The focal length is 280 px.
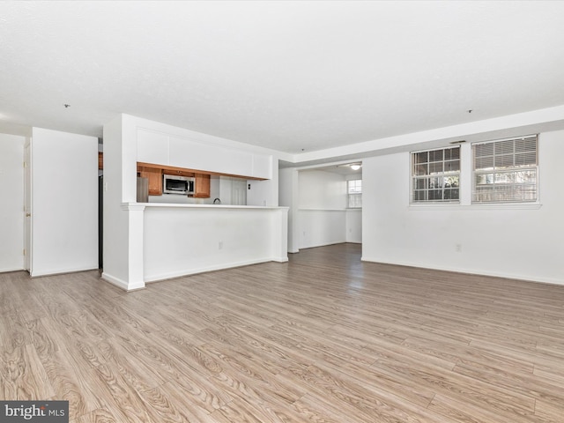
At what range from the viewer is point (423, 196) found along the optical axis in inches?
216

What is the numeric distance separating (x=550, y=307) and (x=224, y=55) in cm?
420

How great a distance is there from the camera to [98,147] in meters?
5.25

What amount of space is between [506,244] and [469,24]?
3.85 m

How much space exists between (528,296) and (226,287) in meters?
3.81

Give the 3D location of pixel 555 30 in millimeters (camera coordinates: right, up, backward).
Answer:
(2011, 1331, -2088)

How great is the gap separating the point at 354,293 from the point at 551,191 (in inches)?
133

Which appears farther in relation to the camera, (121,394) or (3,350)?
(3,350)

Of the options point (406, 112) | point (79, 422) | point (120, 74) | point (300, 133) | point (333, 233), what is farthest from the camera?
point (333, 233)

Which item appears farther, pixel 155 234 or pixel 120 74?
pixel 155 234

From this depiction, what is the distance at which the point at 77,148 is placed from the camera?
4879mm

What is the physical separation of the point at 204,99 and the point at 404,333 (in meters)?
3.18

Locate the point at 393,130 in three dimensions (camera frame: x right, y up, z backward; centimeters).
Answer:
(183, 132, -466)

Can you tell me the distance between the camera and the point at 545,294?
3.57 meters

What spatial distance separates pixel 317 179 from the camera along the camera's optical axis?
8.95m

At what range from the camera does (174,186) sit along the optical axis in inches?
222

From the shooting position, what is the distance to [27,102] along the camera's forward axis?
339 cm

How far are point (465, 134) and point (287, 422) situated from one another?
4.58 m

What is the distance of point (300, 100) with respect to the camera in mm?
3414

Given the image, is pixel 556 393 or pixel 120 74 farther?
pixel 120 74

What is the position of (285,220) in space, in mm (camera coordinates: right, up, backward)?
(86, -200, -6129)

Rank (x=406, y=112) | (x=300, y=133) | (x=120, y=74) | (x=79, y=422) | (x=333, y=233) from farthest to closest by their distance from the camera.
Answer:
(x=333, y=233)
(x=300, y=133)
(x=406, y=112)
(x=120, y=74)
(x=79, y=422)

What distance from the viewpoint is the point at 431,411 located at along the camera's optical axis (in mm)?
1450
